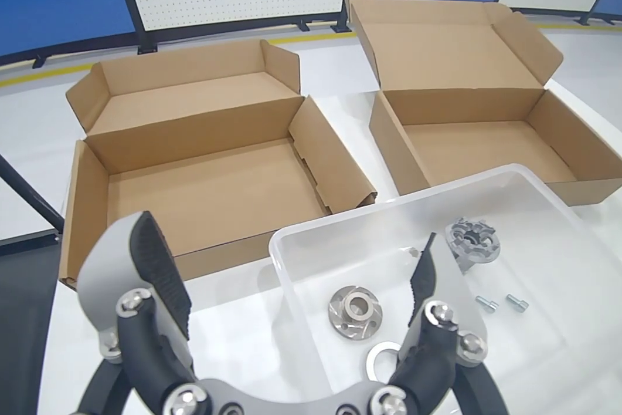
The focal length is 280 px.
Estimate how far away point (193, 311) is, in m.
0.307
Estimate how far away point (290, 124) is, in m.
0.442
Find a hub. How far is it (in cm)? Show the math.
Pixel: (353, 310)
Endpoints: (342, 288), (367, 339)
Apparent size = sqrt((367 - 342)^2 + (339 - 288)^2) = 57 px
True size: about 5.7 cm
Distance = focal length * true size / apparent size = 280 * 5.7 / 57 = 28.0 cm
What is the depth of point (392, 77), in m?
0.438
